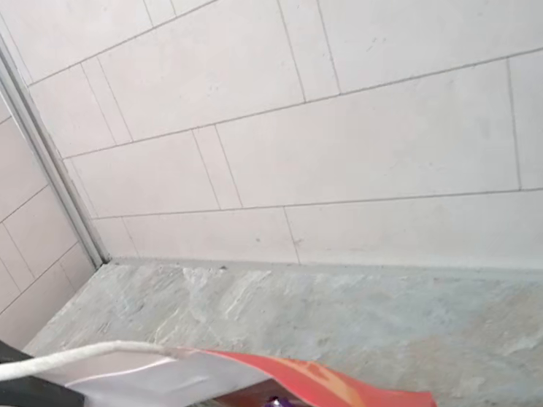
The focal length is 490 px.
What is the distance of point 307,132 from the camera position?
63.4 centimetres

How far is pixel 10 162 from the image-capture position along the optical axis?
2.529 ft

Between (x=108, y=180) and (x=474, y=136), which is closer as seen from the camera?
(x=474, y=136)

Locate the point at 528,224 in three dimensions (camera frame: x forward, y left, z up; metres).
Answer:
(0.595, -0.229, -0.023)

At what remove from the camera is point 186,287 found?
73.9cm

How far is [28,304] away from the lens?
2.579 feet

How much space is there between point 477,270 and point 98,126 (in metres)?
0.529

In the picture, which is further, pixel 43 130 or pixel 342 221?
pixel 43 130

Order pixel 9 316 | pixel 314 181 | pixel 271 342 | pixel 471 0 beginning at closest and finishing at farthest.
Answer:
1. pixel 471 0
2. pixel 271 342
3. pixel 314 181
4. pixel 9 316

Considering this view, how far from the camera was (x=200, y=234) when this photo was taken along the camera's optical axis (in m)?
0.791

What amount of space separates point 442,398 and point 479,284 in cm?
14.2

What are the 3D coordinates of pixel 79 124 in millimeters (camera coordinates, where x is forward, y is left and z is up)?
(780, 313, 127)

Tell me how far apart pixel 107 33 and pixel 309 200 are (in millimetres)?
341

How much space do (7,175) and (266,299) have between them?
47.7 cm

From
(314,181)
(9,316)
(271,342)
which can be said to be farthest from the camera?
(9,316)

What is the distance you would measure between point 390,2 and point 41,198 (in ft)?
1.975

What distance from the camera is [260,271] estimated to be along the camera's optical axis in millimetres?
717

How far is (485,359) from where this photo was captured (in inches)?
19.97

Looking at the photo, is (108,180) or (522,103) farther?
(108,180)

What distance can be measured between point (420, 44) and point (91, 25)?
401 millimetres

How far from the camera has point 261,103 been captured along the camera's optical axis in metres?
0.635

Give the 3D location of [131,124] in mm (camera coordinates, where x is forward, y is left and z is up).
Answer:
(735, 209, 114)

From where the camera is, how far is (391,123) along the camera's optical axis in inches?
23.40
